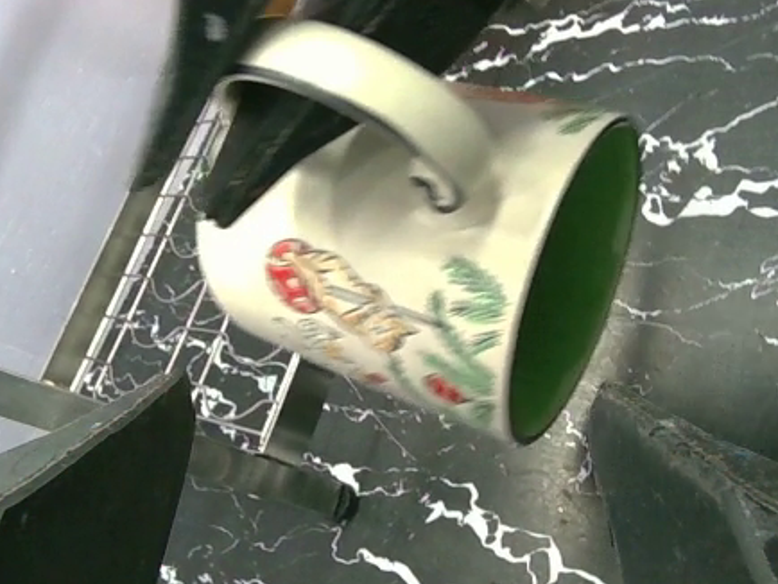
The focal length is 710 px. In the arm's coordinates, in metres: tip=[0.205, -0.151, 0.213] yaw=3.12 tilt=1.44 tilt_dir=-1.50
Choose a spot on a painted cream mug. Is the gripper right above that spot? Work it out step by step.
Painted cream mug: at (438, 253)
Spot straight below the gripper: (664, 563)
Offset right in the image ≈ 0.007 m (measured in the arm's xy plane; from this camera angle, the point appears left of the landing spot)
Offset up in the image ≈ 0.043 m
Image right, in the arm's axes = (cos(yaw), sin(yaw)) = (cos(3.12), sin(3.12)) = (-1.000, 0.022)
Image up, in the arm's axes = (-sin(yaw), cos(yaw)) = (-0.022, -1.000)
Move = offset right × image right + offset up × image up = 0.007 × (-1.000, 0.022) + 0.043 × (-0.022, -1.000) = (-0.008, -0.043) m
Goal = tip + move = (0.205, -0.151) + (-0.008, -0.043) = (0.197, -0.194) m
Length of the move = √((-0.008)² + (-0.043)²) = 0.044 m
Lined up (within 0.02 m)? 0.044 ≥ 0.02, so no
